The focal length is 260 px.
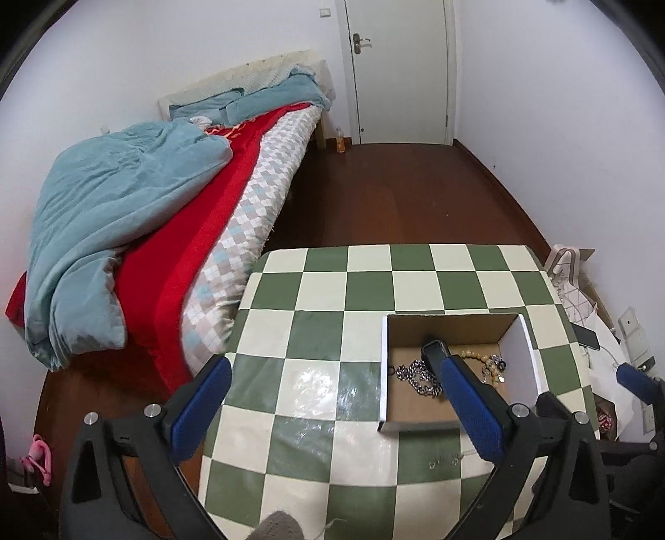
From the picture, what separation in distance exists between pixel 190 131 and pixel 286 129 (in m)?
0.497

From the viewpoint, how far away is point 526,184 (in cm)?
103.0

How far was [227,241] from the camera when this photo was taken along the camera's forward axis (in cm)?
50.2

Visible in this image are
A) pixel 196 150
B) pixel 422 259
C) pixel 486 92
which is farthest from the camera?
pixel 486 92

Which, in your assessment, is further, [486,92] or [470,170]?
[470,170]

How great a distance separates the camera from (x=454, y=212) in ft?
4.158

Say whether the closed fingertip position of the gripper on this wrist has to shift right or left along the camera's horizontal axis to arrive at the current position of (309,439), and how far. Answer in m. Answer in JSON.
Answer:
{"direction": "left", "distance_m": 0.030}

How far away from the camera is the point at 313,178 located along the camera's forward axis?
1.658 meters

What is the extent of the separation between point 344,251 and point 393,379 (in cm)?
24.8

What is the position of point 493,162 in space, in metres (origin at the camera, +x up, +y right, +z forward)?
(0.814, 1.079, 1.347)

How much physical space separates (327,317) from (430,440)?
225 mm

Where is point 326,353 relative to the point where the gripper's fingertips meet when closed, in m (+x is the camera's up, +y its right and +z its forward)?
(-0.062, -0.010, 0.206)

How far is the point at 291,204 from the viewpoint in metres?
1.451

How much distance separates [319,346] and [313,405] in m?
0.084

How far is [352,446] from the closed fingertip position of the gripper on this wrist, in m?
0.197

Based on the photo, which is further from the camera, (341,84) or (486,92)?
(341,84)

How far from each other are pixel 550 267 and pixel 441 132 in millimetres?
1859

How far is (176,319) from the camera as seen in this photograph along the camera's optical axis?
1.167ft

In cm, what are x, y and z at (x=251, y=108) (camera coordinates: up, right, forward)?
(118.1, -56.6, 137.7)

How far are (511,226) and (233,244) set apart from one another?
139.2 cm

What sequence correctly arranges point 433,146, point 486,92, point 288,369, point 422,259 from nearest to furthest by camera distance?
point 288,369 → point 422,259 → point 486,92 → point 433,146

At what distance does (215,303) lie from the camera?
16.23 inches

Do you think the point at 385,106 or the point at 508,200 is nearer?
the point at 508,200

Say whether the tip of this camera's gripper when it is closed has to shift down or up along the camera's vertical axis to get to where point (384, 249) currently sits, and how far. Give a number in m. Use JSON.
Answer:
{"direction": "up", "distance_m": 0.094}

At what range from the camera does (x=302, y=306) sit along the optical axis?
393 millimetres

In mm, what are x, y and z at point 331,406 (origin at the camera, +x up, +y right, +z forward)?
(-153, -4, 286)

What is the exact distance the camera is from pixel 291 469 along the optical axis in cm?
23.5
